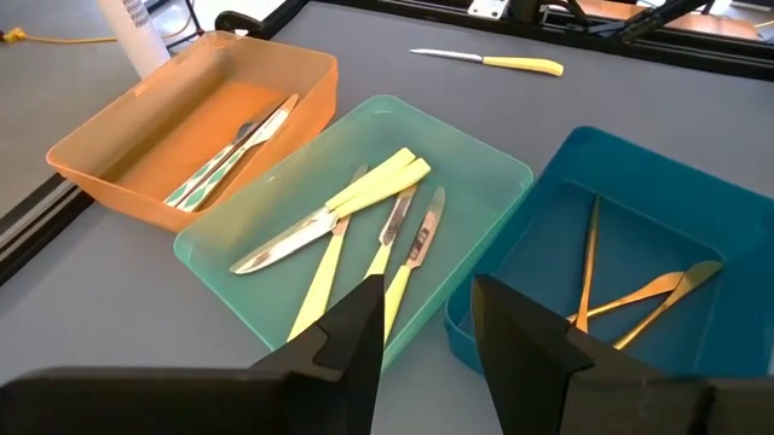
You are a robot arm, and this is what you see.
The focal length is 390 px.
### If the photo were rotated 90 degrees counterclockwise, would the patterned handle located at [200, 191] appear below or above the orange-tan utensil located at [662, 284]?
Below

### Drawing a vertical divider line midway between the orange-tan utensil located at [662, 284] and the patterned handle located at [200, 191], which side of it is the patterned handle located at [200, 191] on, right or left?
Left

### Printing this photo line by line beginning at the top, would the orange-tan utensil located at [662, 284] start printing earlier than the patterned handle located at [200, 191]?
No

### Moving the dark blue tray located at [681, 218] away from the photo's centre by pushing: which side is the pusher on, left or right?
Left

### Pushing it away from the image centre, which direction does the dark blue tray located at [681, 218] go: right or left?
Right

